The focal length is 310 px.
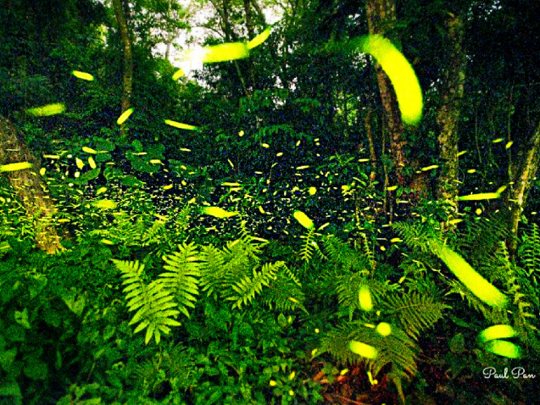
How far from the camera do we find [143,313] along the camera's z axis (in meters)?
1.72

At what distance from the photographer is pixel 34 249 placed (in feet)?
7.35

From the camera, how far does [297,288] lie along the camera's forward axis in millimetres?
2121

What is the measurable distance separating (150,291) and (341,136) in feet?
6.20

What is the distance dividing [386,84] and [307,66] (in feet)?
2.14

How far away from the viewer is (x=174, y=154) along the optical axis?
257cm

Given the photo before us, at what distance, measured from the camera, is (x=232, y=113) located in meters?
2.59

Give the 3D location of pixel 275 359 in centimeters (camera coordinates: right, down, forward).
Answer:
(3, 94, 185)

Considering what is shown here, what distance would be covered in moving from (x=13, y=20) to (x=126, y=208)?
5.06 ft

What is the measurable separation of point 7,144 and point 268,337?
239 centimetres

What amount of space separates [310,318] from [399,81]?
1941mm

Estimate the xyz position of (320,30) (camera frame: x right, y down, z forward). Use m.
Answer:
(0.40, -1.39, 2.49)

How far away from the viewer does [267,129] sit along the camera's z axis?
2.60 meters

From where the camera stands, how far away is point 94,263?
81.6 inches

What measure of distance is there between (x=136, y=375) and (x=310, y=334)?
3.54 ft

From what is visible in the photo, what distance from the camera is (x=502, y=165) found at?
2.49m

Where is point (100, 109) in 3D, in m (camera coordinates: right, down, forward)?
(-1.39, -0.76, 2.38)

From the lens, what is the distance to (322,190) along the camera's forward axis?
2638 millimetres
